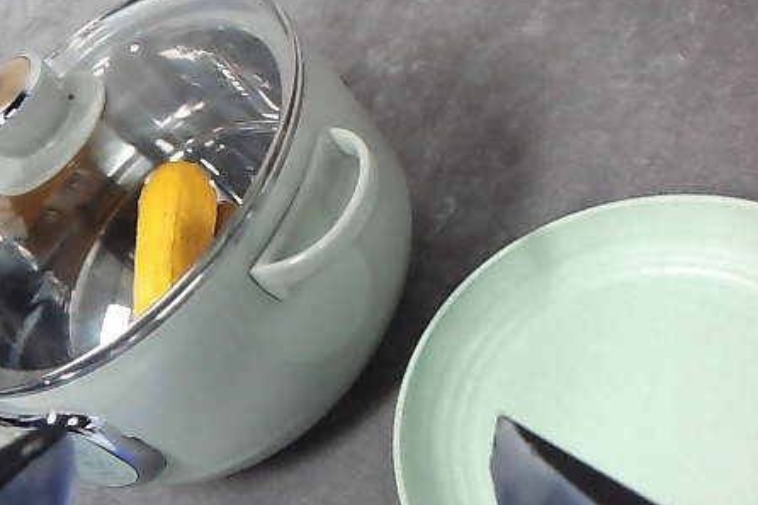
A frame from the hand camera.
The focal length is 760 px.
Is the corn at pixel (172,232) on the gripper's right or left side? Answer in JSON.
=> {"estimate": "left"}
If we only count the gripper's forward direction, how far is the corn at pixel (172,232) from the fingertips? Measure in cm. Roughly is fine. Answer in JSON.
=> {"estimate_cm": 27}
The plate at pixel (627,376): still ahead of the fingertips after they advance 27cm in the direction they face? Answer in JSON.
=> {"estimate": false}
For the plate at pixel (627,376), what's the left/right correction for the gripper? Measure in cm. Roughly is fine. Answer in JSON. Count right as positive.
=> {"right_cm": 14}
